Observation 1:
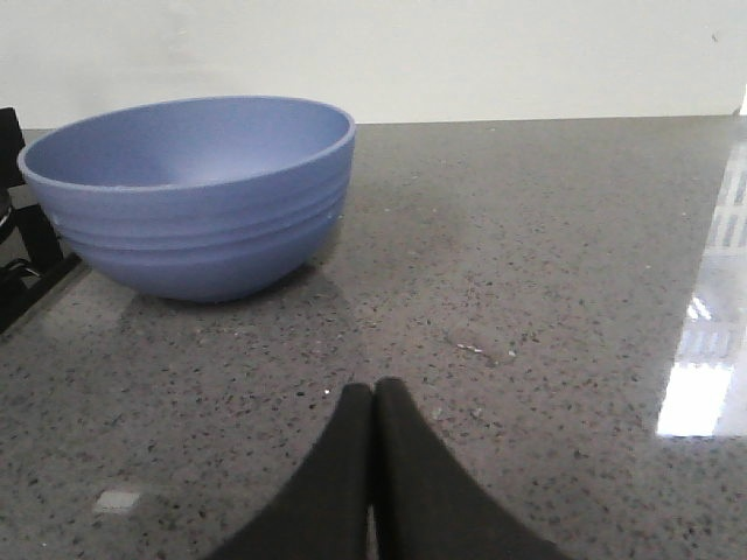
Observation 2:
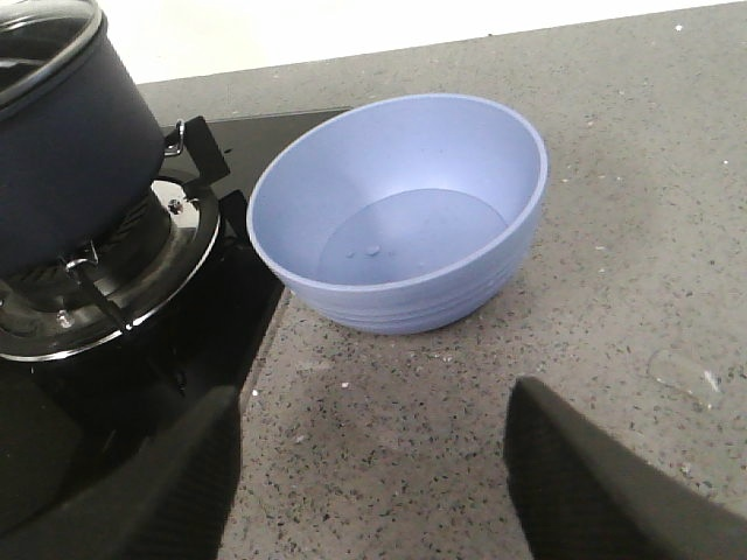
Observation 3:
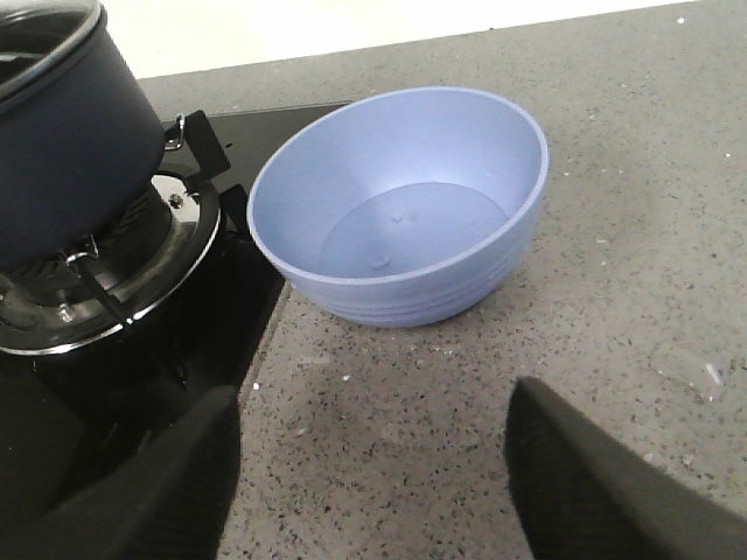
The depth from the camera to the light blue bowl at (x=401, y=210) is 350 mm.
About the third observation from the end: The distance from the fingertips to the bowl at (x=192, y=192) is 129 mm.
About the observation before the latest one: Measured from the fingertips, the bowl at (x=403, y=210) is 246 mm away.
